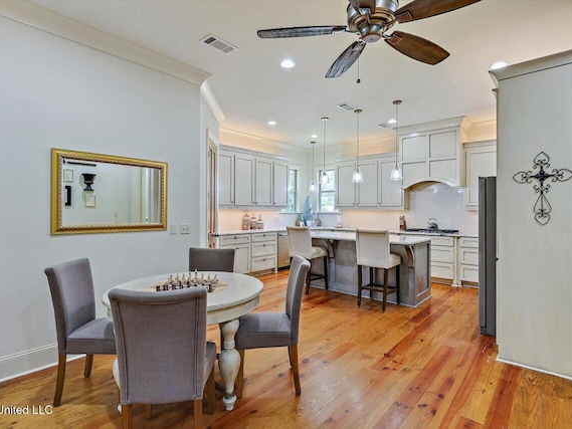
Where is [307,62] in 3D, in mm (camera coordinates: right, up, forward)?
(221, 1587, 3321)

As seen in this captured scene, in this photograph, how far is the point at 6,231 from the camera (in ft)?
7.88

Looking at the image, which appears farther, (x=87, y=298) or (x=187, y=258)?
(x=187, y=258)

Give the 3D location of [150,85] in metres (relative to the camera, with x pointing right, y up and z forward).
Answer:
(-1.36, 1.29, 3.19)

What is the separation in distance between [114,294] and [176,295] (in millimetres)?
272

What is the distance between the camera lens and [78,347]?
6.61 feet

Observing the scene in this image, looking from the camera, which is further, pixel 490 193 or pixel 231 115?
pixel 231 115

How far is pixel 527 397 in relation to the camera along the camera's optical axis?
214 cm

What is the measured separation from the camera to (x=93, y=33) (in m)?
2.76

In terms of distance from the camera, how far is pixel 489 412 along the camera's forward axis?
199 cm

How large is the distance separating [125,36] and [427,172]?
4946 millimetres

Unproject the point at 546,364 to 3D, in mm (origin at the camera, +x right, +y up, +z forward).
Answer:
(2022, -1163, 2459)

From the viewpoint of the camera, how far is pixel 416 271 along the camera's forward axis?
163 inches

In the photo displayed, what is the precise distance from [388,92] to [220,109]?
2.45m

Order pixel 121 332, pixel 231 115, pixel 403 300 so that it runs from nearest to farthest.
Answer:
pixel 121 332 < pixel 403 300 < pixel 231 115

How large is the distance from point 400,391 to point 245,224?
4.69 m

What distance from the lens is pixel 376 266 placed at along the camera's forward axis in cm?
398

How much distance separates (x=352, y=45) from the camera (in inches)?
86.3

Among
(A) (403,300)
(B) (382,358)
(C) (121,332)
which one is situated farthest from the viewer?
(A) (403,300)

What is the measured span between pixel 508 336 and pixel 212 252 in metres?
2.66

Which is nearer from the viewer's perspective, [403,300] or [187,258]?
[187,258]

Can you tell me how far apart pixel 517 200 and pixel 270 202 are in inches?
186

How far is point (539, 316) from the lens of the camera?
249 cm
